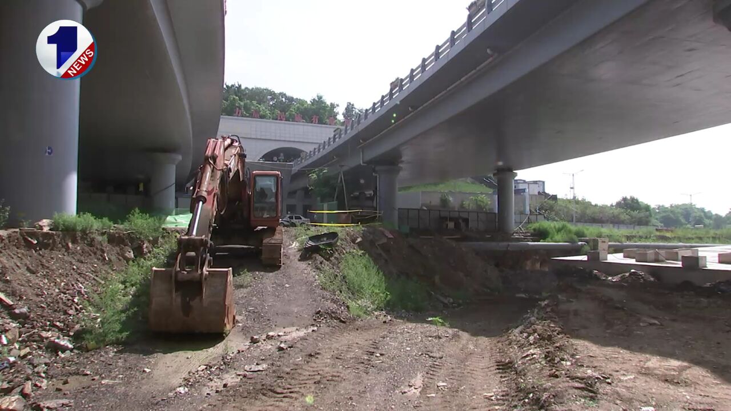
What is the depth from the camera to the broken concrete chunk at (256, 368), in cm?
775.0
